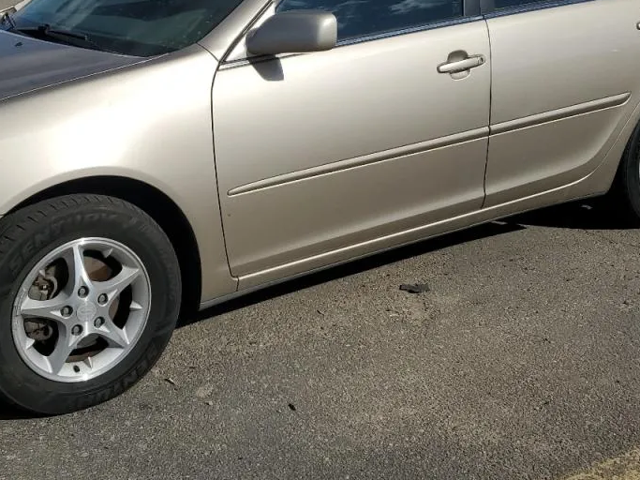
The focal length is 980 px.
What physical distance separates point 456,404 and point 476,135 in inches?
44.6

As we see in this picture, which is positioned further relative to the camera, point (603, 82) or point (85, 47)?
point (603, 82)

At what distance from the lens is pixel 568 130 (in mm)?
4211

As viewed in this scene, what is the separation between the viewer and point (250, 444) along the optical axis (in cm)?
298

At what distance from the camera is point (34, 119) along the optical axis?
9.38 ft

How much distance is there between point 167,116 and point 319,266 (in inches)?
35.3

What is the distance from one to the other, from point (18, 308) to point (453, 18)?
199 centimetres

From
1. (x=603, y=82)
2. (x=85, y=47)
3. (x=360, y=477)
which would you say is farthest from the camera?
(x=603, y=82)

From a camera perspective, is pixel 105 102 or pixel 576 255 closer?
pixel 105 102

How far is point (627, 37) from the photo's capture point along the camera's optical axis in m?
4.31

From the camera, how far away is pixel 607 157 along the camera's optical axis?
14.5 feet

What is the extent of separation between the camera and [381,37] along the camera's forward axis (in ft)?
11.8

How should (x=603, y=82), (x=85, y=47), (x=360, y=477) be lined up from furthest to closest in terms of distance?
1. (x=603, y=82)
2. (x=85, y=47)
3. (x=360, y=477)

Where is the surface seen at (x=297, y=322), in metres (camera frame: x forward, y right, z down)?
(3.81, -0.09, 0.31)

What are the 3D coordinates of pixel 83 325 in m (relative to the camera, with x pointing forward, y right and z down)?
(3.05, -0.74, 0.27)

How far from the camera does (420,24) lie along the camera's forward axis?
3.71 meters

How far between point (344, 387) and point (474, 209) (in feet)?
3.59

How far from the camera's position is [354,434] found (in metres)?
3.05

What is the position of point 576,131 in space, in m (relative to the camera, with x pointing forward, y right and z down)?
(4.25, 1.08, -0.46)

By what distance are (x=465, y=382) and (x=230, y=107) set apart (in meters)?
1.21

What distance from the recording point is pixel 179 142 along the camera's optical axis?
10.2ft

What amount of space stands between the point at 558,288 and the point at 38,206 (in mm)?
2244

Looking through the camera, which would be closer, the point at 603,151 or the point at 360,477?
the point at 360,477
